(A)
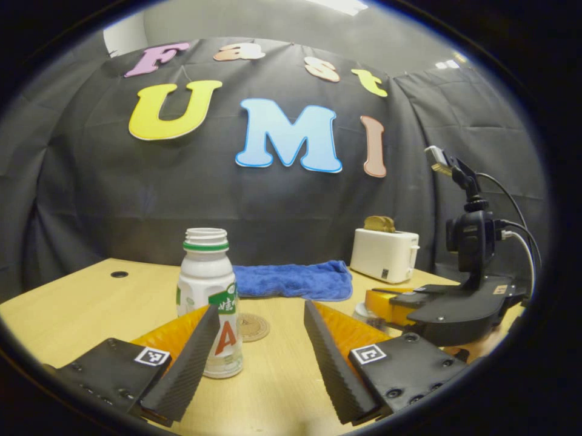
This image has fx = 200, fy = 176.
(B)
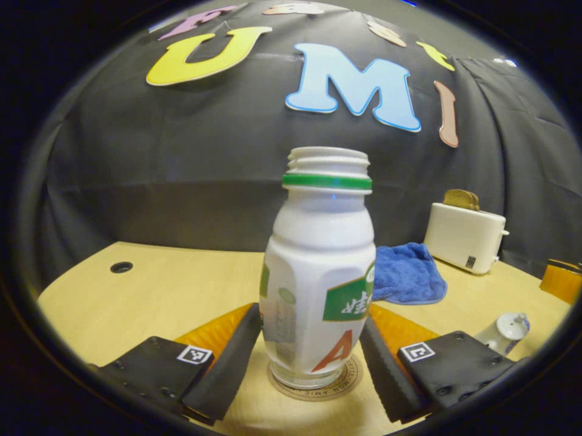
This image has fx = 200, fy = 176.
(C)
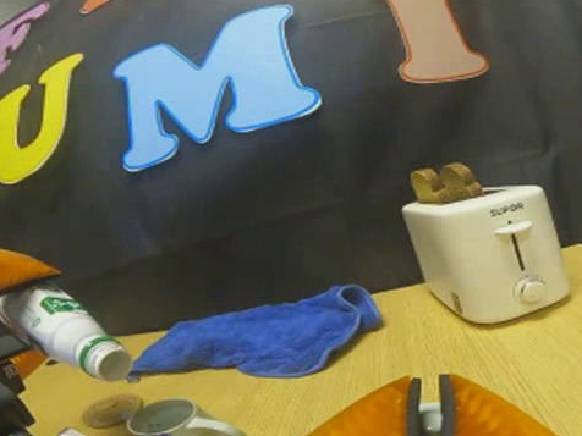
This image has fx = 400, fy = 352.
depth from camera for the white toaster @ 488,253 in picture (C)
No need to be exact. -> 13 inches
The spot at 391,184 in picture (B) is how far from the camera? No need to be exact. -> 18 inches
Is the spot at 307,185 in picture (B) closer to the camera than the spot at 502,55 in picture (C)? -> yep
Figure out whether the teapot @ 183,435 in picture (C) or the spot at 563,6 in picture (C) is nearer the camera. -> the teapot @ 183,435 in picture (C)
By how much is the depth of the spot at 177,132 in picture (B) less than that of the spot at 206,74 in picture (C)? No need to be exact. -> 11 inches
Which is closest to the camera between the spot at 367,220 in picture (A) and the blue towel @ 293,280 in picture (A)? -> the blue towel @ 293,280 in picture (A)
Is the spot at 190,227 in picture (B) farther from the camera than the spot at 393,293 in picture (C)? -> nope
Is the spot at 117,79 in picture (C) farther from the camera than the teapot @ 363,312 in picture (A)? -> yep
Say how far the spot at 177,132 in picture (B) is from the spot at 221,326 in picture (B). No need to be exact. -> 19 inches
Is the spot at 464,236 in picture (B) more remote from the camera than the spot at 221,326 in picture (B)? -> yep
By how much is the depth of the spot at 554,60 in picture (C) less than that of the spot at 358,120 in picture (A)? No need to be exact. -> 9 inches
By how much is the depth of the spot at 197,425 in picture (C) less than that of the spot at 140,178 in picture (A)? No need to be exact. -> 11 inches
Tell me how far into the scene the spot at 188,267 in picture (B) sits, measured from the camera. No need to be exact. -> 14 inches
